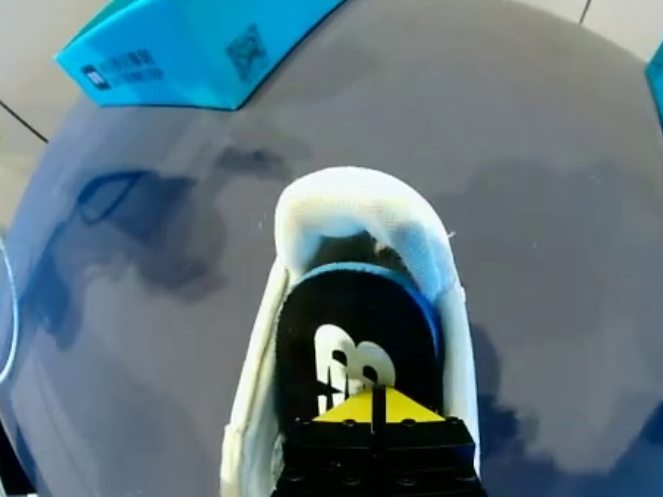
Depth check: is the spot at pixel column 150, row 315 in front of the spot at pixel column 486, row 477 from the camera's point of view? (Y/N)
N
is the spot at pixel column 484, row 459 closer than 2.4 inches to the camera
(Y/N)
N
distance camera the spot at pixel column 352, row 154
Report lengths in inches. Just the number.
8.5
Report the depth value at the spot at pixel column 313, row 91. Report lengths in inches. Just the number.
9.7
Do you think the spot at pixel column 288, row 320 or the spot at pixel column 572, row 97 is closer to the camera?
spot at pixel column 288, row 320
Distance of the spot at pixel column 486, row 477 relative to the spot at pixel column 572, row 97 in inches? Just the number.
12.5
